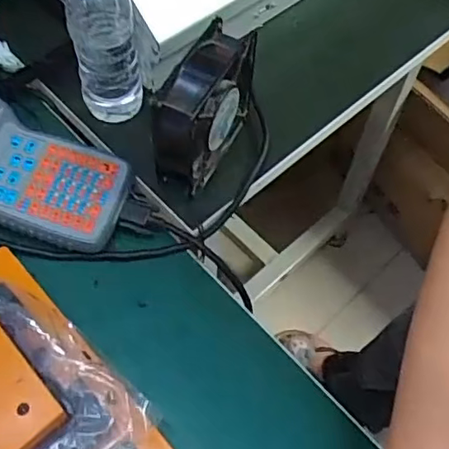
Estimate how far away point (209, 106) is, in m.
0.494
